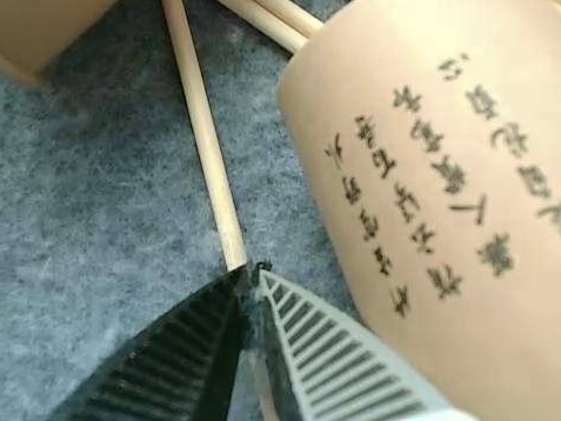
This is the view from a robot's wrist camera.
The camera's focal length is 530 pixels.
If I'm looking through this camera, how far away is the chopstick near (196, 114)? 13.9 cm
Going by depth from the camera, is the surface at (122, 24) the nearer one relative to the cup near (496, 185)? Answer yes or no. no
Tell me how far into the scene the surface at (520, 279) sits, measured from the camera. 7.3 cm
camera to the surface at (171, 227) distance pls 13.9 cm
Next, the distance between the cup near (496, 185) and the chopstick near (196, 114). 8.6 cm
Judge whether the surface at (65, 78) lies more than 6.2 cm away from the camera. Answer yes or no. yes
